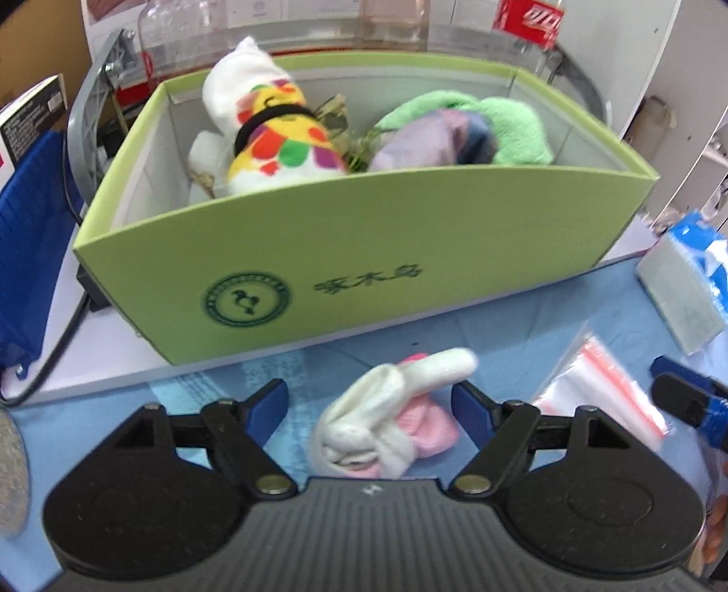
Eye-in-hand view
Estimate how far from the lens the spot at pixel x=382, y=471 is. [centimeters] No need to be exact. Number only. 12
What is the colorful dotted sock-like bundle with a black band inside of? The open box
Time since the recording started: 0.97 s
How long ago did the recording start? 0.97 s
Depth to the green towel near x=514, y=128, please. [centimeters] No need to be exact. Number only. 17
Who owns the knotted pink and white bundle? Can't tell from the photo
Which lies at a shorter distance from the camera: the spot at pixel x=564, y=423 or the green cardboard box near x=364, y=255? spot at pixel x=564, y=423
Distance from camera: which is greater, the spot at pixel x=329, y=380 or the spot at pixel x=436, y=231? spot at pixel x=329, y=380
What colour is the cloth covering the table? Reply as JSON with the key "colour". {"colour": "blue"}
